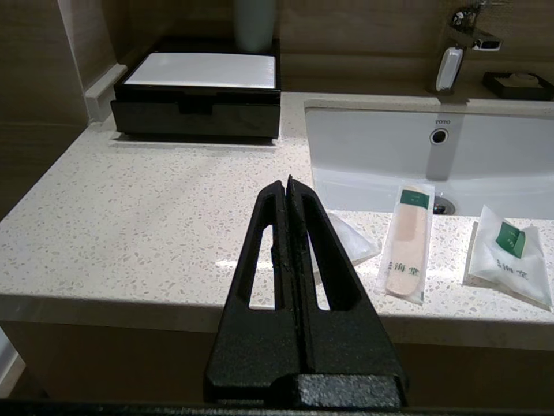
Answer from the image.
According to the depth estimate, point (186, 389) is 39 cm from the camera.
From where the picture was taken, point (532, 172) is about 69 cm away.
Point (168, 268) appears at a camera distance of 32 cm.
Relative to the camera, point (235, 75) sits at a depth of 50 cm.
